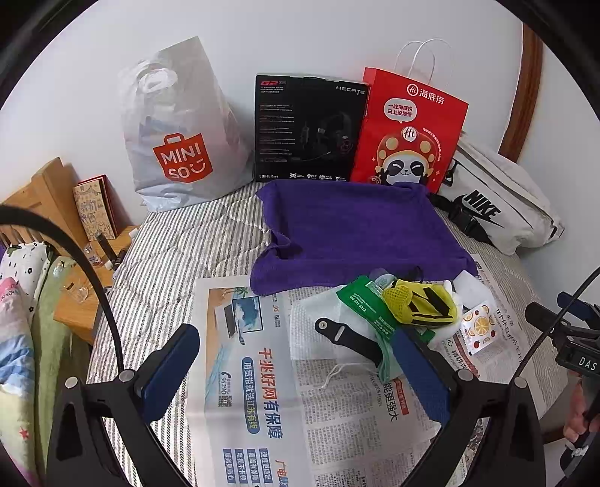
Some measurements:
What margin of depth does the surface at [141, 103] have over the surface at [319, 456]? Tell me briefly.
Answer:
The surface at [141, 103] is 5cm farther back.
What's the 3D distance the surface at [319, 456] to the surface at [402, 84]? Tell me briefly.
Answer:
Looks like 58cm.
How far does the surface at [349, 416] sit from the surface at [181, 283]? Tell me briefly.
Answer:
They're about 28cm apart.
